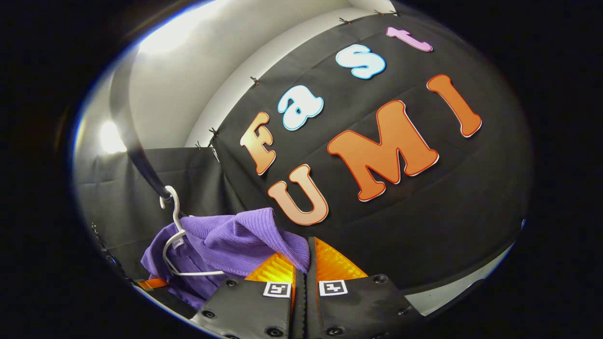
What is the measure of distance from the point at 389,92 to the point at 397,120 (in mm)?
143

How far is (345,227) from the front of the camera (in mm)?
661

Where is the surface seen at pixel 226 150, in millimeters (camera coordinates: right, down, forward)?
(-553, -159, 1033)

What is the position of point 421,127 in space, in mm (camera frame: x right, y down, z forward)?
(458, -188, 441)

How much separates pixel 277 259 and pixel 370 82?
735 mm

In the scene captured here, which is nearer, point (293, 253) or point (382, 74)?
point (293, 253)

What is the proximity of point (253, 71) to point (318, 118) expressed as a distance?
1214 millimetres

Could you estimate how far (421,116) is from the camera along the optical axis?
432mm

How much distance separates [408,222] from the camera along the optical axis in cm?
50.5

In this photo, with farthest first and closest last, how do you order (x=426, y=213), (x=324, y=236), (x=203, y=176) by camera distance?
1. (x=203, y=176)
2. (x=324, y=236)
3. (x=426, y=213)

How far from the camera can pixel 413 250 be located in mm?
490

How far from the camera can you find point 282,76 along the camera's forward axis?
758 mm

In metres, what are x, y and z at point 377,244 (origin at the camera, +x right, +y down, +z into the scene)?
(0.357, 0.396, 0.585)

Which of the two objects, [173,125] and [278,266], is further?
[173,125]

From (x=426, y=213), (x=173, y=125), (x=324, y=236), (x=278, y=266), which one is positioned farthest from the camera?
(x=173, y=125)

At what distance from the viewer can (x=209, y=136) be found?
118.6cm

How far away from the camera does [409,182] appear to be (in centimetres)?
49.4

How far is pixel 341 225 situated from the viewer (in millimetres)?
669

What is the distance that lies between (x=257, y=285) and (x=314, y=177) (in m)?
0.636

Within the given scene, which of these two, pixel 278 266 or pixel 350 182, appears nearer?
pixel 278 266

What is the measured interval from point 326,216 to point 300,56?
1.035 m

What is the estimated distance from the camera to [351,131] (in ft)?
1.925

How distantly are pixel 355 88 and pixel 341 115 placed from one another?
16.4 cm
